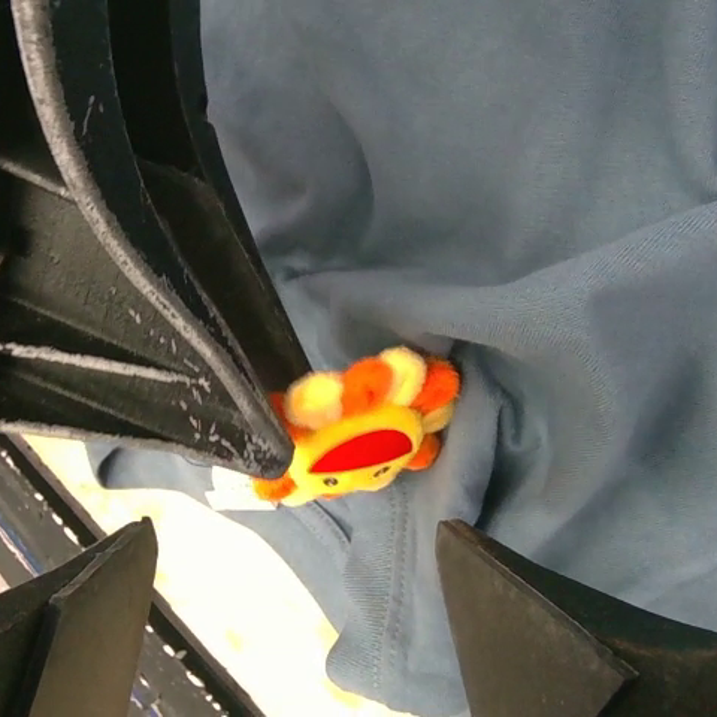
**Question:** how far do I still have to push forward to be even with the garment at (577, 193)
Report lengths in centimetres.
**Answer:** Around 5.6 cm to go.

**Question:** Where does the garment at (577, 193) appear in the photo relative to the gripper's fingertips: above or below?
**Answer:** The garment at (577, 193) appears above the gripper's fingertips in the photo.

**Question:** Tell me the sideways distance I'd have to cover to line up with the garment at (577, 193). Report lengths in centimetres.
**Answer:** 6.8 cm to the right, more or less.

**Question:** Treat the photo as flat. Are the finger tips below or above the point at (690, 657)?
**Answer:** In the photo, the finger tips are above the point at (690, 657).

